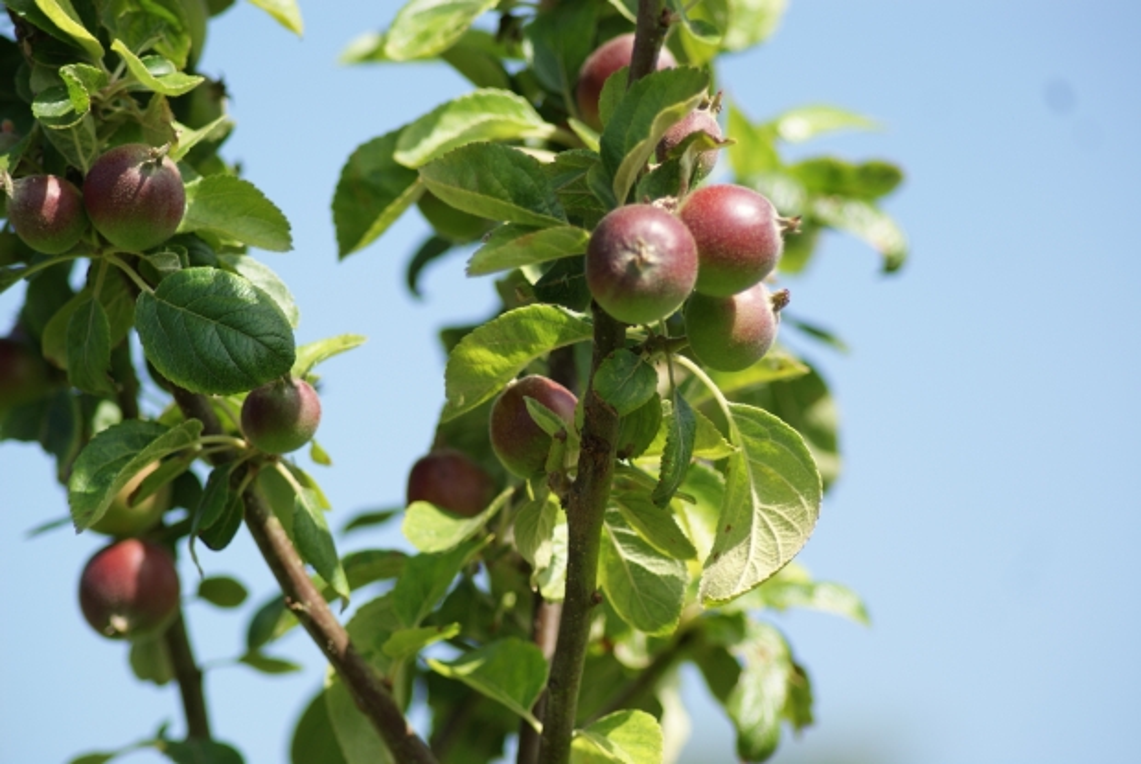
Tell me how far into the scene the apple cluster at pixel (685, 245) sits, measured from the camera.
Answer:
about 51.4cm
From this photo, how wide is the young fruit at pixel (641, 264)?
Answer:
about 2.9cm
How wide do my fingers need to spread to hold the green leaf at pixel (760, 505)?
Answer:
about 2.6cm
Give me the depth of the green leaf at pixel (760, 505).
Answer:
about 58.5cm
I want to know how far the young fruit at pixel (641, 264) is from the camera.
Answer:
about 50.2cm
